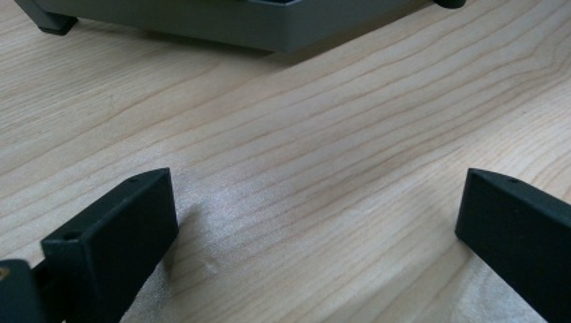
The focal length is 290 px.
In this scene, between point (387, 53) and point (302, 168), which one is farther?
point (387, 53)

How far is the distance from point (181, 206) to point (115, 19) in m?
0.074

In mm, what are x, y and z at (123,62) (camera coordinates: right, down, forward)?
(-61, -37, 109)

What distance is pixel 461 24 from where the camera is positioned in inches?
4.70

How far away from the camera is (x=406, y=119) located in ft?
0.317

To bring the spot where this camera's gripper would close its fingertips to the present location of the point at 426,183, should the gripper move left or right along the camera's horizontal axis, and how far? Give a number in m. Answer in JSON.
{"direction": "right", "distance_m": 0.032}

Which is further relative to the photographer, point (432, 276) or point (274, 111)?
point (274, 111)

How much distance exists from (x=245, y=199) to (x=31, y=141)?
0.072 m

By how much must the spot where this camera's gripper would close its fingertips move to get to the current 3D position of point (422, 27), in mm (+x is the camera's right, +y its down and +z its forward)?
(46, -62, 5)

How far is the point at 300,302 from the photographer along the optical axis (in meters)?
0.071

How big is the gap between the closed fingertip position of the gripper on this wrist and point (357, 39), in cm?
5.9

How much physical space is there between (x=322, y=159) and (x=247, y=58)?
50mm

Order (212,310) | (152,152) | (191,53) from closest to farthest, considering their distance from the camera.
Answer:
(212,310) < (152,152) < (191,53)

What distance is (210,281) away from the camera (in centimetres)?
7.3

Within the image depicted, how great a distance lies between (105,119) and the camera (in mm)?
97

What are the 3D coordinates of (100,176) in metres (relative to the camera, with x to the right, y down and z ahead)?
(-0.055, 0.005, 0.087)

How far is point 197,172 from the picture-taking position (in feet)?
0.287

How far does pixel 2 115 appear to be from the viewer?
0.320ft

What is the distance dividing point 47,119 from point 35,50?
36 millimetres

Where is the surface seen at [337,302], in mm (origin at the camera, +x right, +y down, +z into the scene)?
(13, 34, 71)

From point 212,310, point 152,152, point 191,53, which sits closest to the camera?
point 212,310

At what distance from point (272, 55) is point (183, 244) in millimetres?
73

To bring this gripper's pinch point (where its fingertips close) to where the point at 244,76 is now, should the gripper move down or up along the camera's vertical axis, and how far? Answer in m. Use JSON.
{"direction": "up", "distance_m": 0.038}

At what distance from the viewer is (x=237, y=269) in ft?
0.245

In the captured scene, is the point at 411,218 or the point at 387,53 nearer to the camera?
the point at 411,218

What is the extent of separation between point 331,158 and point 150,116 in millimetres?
61

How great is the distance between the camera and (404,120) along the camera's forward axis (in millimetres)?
97
